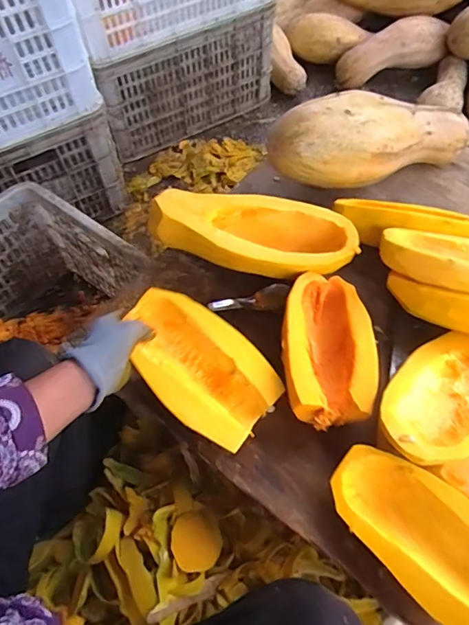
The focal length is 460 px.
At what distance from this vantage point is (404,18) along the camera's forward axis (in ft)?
4.720

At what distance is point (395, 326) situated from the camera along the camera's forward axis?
2.178 ft

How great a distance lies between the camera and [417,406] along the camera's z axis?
54.9cm

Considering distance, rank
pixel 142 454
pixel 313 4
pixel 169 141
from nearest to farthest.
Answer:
1. pixel 142 454
2. pixel 169 141
3. pixel 313 4

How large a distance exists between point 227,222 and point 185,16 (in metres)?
0.737

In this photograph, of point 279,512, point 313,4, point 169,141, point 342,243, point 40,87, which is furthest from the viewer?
point 313,4

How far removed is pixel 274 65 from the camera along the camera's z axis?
53.78 inches

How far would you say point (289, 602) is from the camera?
0.396 m

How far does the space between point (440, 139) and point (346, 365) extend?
0.434 metres

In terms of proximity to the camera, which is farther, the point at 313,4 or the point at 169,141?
the point at 313,4

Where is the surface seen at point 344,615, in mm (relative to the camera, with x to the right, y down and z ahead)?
(93, 256, 391)

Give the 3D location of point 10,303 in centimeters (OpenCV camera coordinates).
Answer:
(-49.0, -1.9, 101.4)

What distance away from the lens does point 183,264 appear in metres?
0.729

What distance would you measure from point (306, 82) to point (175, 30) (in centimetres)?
46.1

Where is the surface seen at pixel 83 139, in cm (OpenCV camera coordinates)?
(-33.3, -38.4, 102.4)

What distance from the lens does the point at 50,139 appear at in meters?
0.981

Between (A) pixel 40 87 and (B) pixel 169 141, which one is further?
(B) pixel 169 141

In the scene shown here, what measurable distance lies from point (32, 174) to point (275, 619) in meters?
0.961

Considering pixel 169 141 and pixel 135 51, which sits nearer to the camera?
pixel 135 51

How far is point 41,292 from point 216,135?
701mm

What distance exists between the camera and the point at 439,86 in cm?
126.4

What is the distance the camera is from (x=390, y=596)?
0.480m

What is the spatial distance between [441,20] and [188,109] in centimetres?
82.9
